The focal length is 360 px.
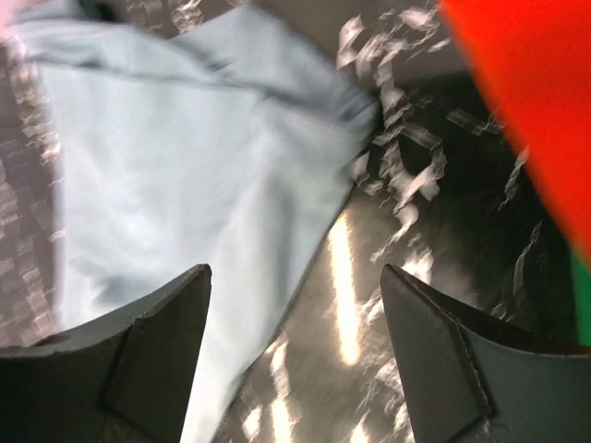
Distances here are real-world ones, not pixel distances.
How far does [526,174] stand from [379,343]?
0.402 ft

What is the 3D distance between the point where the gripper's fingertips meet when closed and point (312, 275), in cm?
8.1

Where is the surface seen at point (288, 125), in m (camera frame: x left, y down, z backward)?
(0.006, -0.055, -0.200)

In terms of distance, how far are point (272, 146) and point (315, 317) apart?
0.112m

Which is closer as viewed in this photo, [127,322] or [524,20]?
[127,322]

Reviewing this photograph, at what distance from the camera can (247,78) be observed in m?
0.216

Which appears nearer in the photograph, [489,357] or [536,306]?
[489,357]

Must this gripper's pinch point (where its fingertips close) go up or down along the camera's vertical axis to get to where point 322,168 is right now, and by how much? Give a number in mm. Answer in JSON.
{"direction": "up", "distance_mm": 51}

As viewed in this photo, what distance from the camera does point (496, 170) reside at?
0.164 meters

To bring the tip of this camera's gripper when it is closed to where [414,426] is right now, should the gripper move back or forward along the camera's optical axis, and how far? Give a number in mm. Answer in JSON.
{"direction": "back", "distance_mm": 37}

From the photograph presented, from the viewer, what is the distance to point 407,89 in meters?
0.174

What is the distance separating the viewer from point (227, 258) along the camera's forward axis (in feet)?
0.844

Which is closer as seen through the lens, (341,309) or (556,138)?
(556,138)

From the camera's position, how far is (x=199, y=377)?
0.989 ft

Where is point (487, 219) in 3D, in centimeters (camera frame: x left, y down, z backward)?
(-8.9, -0.3, -17.1)

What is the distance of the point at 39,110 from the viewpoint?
0.332 metres

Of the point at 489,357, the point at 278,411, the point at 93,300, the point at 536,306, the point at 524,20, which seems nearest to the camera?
the point at 489,357

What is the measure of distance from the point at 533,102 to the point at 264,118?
134mm

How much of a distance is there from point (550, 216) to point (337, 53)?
128mm

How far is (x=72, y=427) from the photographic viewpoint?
0.063 metres

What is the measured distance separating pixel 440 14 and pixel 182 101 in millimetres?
165

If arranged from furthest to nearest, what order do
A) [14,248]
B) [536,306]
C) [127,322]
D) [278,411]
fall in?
[14,248]
[278,411]
[536,306]
[127,322]

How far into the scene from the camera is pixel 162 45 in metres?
0.239

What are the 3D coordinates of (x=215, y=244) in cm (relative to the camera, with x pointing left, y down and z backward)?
(6.0, 1.3, -25.9)

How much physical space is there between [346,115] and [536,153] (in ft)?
0.296

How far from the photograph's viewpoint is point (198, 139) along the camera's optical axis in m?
0.244

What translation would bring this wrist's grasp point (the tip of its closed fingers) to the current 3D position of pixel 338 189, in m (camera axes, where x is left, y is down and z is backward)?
(-0.024, -0.040, -0.055)
